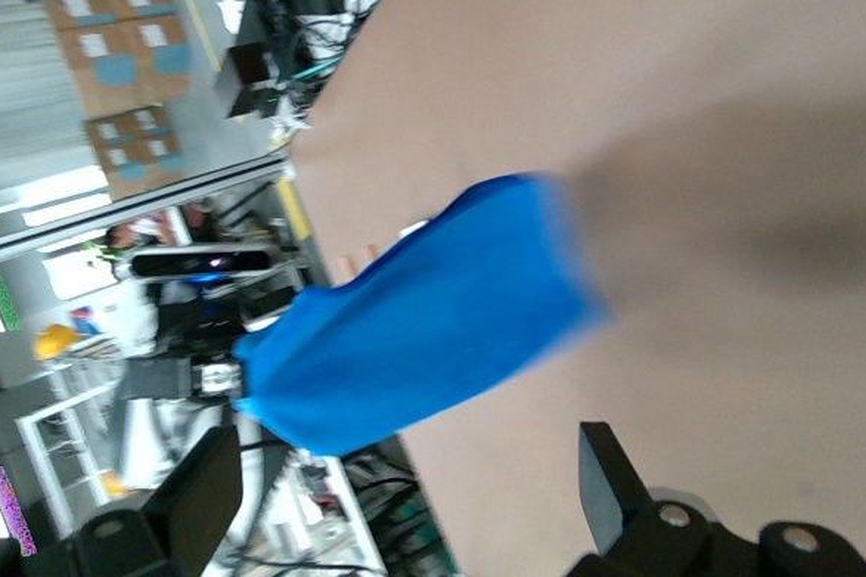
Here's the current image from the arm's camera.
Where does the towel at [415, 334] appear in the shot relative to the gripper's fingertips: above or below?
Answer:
above
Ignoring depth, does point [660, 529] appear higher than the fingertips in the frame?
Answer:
no
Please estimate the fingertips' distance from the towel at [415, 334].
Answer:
7.3 inches
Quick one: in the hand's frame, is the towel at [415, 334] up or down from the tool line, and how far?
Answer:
down by 1.1 inches
